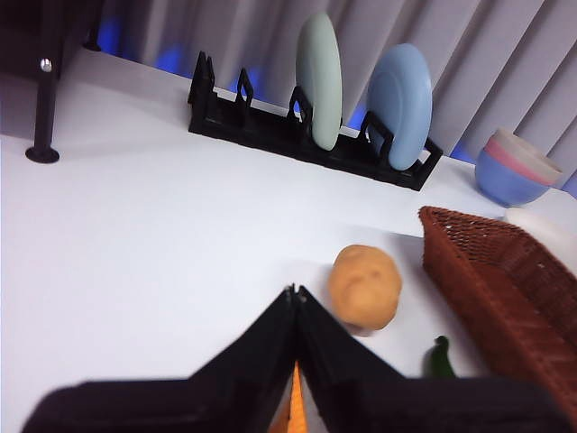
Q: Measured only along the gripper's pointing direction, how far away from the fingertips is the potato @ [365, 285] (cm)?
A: 17.5
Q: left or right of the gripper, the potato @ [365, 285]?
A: right
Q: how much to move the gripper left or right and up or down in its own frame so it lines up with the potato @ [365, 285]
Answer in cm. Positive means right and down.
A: (5.7, 9.5)
